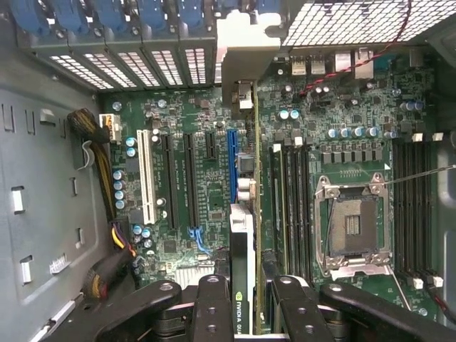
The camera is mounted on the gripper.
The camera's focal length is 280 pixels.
1. Give your best guess for how wide the CPU socket is. (Unit: millimetres)
Approx. 77 millimeters.
2. Tell which is farther away: the motherboard or the gpu.
The motherboard.
3. Please give distance of the motherboard located at (185,120) from the gpu located at (243,234). (Unit: millimetres)
Approx. 158 millimeters.
